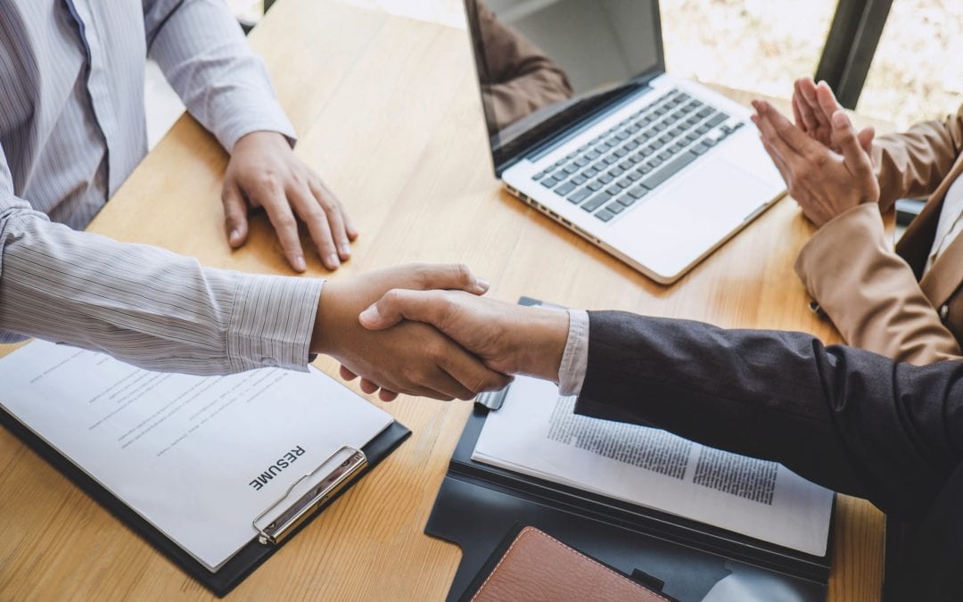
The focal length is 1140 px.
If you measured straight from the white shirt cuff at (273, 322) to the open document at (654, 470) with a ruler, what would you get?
Approximately 0.329 m.
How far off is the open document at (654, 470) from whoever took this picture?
Approximately 0.907 m.
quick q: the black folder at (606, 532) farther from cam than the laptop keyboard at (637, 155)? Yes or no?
No.
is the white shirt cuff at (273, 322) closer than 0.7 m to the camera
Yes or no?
No.
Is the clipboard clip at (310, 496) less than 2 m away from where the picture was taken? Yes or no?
Yes.
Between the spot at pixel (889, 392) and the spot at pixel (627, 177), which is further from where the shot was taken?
The spot at pixel (627, 177).
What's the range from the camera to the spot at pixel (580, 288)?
Approximately 1.054 m.
